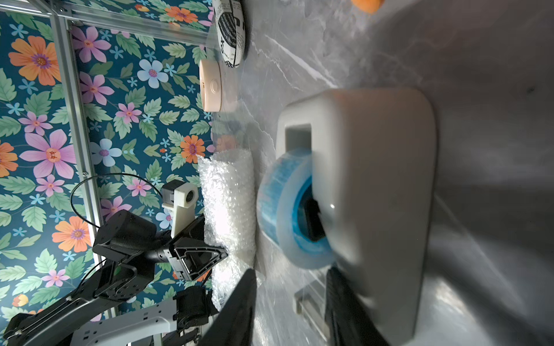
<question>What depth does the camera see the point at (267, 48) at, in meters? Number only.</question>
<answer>0.227</answer>
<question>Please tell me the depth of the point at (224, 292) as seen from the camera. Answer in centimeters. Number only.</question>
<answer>32.1</answer>
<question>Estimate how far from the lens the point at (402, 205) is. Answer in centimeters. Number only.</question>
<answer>8.0</answer>
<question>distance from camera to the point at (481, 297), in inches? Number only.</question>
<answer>2.9</answer>
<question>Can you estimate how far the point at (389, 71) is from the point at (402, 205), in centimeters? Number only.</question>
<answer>6.3</answer>
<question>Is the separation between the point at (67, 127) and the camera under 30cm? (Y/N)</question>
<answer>N.</answer>
